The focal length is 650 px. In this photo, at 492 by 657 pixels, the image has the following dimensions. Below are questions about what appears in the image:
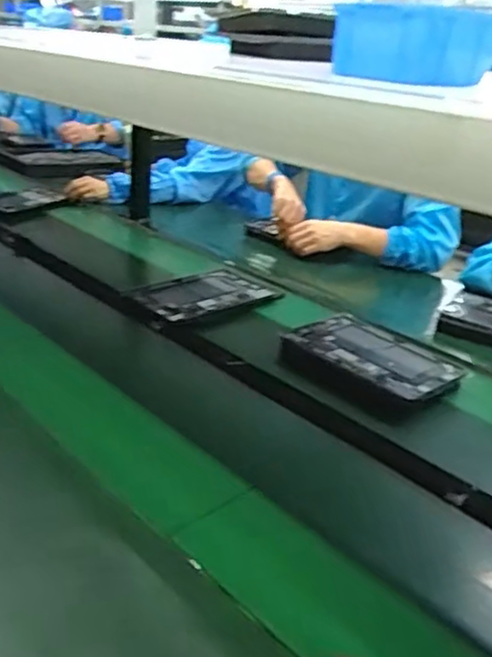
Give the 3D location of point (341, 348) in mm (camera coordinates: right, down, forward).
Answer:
(153, 31, 1074)

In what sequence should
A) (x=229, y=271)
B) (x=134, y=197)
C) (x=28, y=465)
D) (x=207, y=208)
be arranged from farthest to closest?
(x=134, y=197), (x=207, y=208), (x=229, y=271), (x=28, y=465)

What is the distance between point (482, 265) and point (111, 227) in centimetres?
88.6

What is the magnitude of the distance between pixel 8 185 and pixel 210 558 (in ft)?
5.26

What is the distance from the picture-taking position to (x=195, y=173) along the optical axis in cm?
191.6

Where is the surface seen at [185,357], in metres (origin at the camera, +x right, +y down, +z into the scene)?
(-0.103, 0.048, 1.115)

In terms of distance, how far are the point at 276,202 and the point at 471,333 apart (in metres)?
0.61

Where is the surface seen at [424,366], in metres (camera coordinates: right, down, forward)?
(0.276, 0.058, 1.048)

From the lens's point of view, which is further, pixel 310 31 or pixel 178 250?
pixel 178 250

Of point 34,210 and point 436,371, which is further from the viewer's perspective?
point 34,210

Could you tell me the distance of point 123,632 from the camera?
1.918ft

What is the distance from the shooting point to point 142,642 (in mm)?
577

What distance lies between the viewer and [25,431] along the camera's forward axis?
2.794 ft

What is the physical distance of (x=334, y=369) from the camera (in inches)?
41.42

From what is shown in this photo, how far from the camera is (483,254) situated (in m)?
1.49

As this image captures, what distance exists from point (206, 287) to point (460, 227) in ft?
2.17

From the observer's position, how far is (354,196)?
174.9 cm

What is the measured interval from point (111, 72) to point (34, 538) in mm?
476

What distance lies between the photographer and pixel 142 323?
117.6 centimetres

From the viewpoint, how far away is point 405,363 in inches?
41.54

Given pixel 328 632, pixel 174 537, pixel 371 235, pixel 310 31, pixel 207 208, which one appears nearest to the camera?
pixel 328 632

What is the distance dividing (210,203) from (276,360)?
907 millimetres

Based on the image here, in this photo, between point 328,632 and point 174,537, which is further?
point 174,537
